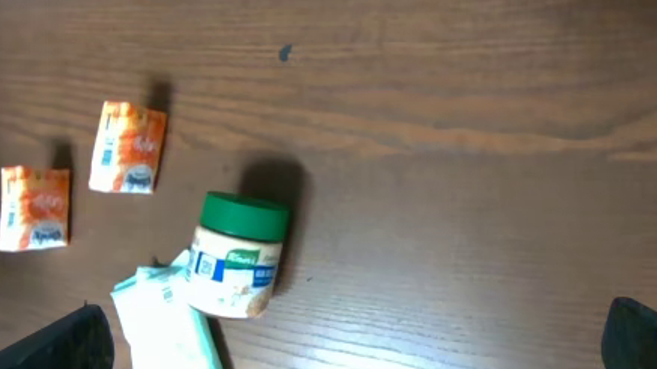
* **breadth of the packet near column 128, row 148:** 54 millimetres.
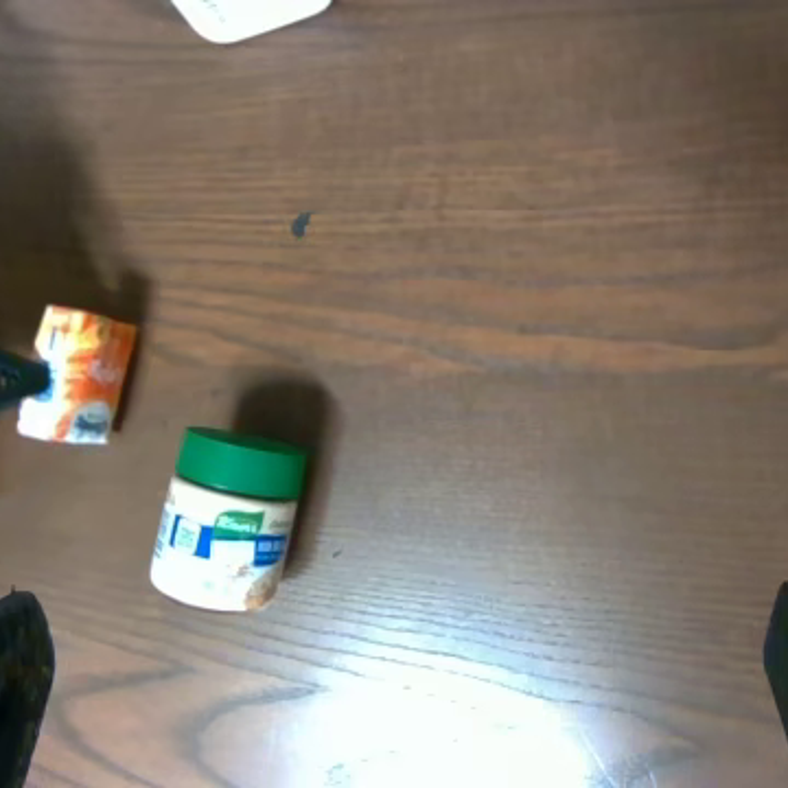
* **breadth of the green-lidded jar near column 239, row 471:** 63 millimetres.
